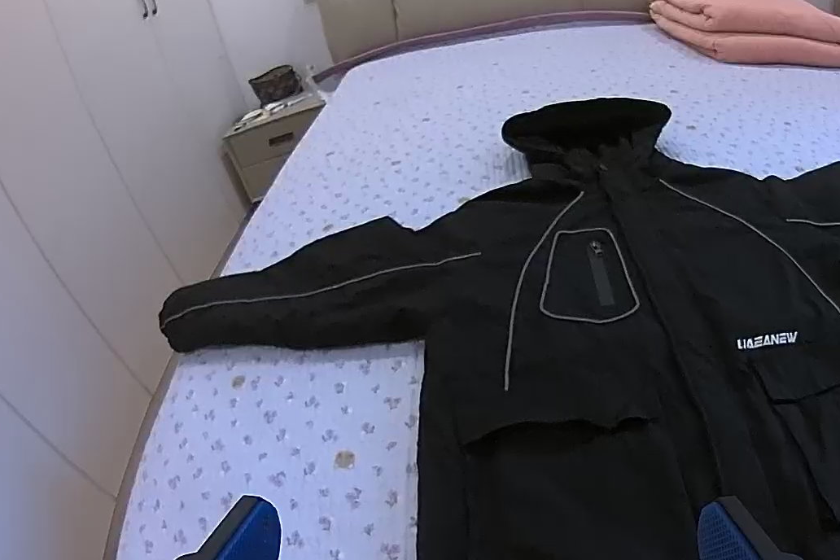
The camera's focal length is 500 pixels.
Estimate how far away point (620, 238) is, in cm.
58.7
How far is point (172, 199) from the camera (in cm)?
139.2
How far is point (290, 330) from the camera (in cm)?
55.5
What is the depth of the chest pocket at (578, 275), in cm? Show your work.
Physical size: about 9.4 cm
Opposite edges: (545, 275), (628, 275)
Size in the image = 628 - 545 = 83 px
Distance = focal length * physical size / size in the image = 500 * 9.4 / 83 = 56.6 cm
